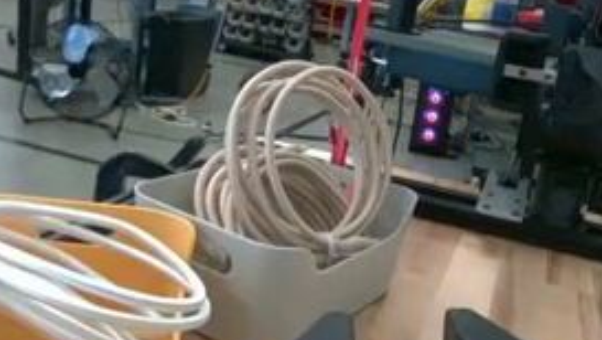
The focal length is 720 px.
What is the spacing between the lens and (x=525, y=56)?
0.546m

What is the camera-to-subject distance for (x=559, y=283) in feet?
1.530

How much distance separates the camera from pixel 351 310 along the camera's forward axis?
15.79 inches

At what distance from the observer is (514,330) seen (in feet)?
1.342

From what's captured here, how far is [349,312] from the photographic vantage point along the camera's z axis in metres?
0.398

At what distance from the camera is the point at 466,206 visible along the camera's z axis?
0.549 metres
